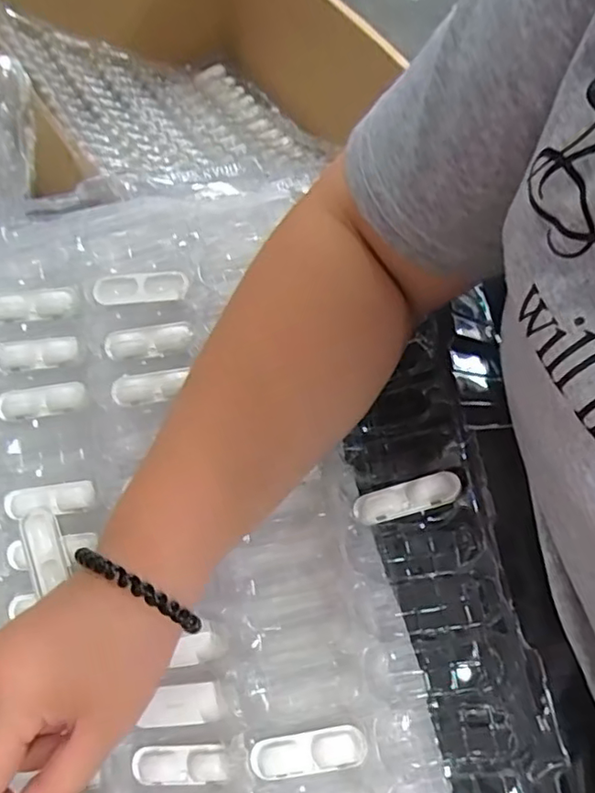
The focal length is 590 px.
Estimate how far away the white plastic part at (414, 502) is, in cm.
35.1
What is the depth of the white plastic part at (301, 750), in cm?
32.0
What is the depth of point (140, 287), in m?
0.392
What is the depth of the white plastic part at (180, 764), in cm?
33.5
